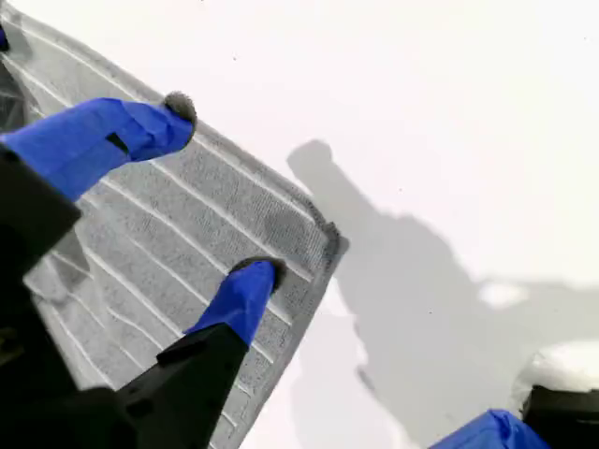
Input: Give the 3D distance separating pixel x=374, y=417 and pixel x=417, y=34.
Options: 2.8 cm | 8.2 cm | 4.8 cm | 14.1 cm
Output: 14.1 cm
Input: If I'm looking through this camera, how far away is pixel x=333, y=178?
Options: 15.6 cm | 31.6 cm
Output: 15.6 cm
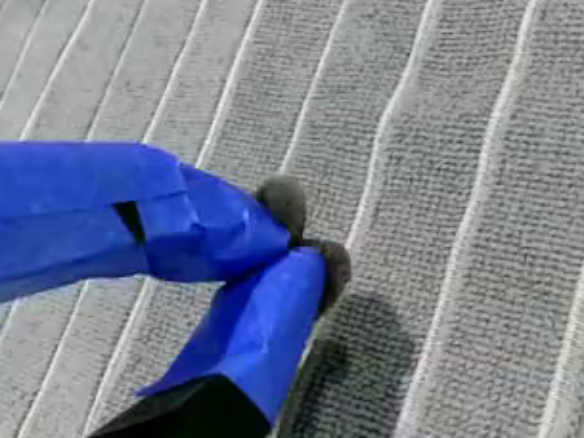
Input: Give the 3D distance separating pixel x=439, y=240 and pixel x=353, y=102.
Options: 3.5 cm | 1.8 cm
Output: 3.5 cm
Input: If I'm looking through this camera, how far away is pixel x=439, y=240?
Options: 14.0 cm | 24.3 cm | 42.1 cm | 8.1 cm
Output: 14.0 cm
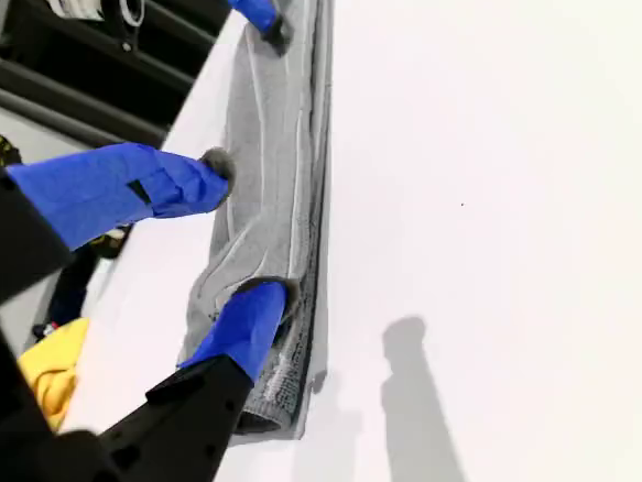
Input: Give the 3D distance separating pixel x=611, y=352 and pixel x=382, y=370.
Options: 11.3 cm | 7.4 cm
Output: 7.4 cm
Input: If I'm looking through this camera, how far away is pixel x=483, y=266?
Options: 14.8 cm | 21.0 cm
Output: 14.8 cm
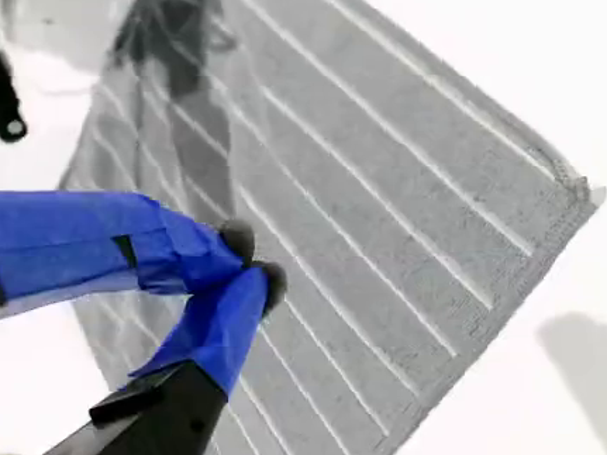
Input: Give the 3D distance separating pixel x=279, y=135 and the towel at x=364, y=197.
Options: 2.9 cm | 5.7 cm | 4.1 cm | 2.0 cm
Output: 5.7 cm
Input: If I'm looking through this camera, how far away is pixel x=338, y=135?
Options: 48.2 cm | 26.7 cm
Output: 26.7 cm
